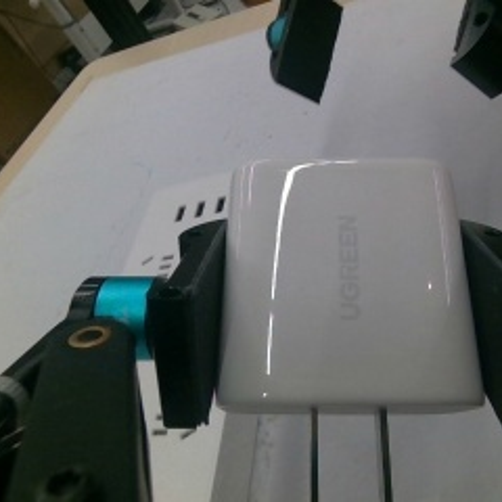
What width must the gripper clear to close on the small white plug-in charger @ column 350, row 329?
4.7 cm
